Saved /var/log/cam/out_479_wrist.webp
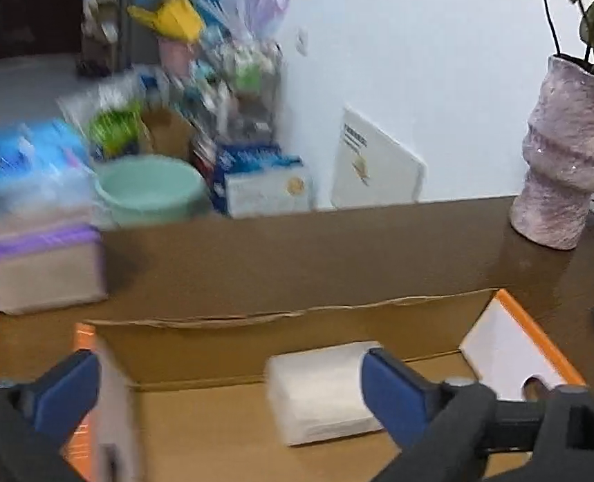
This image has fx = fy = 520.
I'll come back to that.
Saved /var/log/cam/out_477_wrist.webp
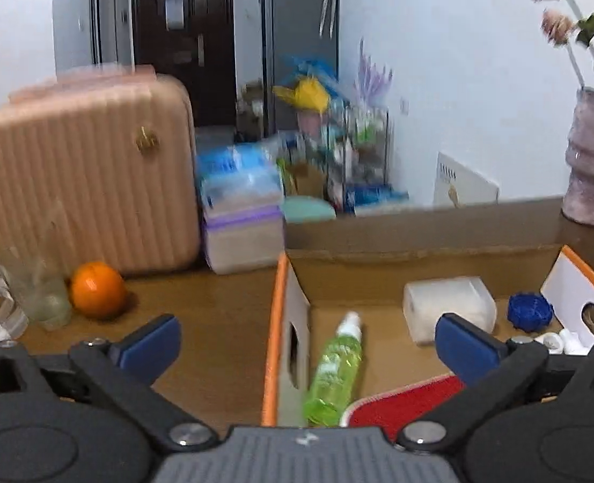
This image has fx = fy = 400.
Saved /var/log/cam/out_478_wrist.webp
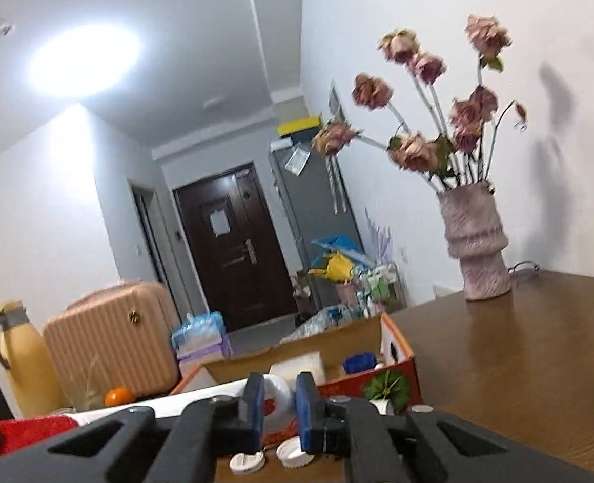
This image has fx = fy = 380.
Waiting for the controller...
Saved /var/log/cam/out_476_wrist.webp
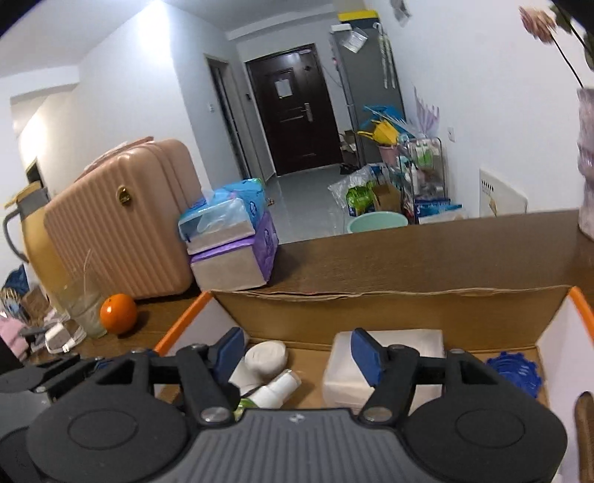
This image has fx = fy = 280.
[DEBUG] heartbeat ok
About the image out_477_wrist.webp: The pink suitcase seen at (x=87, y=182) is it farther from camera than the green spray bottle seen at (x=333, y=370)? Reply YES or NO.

YES

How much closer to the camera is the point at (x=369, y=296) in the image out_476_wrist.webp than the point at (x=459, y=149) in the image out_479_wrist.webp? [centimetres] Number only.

92.8

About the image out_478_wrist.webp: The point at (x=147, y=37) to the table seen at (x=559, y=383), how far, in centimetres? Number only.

296.8

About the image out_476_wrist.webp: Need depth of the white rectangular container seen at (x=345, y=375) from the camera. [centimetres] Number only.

17.8

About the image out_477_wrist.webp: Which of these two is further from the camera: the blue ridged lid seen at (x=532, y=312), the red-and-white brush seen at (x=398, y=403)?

blue ridged lid

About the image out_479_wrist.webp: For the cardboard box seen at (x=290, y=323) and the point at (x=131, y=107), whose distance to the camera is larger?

point at (x=131, y=107)

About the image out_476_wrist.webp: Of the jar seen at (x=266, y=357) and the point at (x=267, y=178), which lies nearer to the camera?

jar seen at (x=266, y=357)

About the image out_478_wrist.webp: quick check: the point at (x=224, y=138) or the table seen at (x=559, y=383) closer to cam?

table seen at (x=559, y=383)

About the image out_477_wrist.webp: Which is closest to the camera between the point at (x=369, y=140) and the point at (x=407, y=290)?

point at (x=407, y=290)

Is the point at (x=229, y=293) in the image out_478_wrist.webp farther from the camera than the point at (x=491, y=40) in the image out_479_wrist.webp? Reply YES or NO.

YES

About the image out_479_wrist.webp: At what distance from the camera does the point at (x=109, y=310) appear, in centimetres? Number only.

42.7

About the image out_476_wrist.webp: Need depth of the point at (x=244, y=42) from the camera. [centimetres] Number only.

327.7

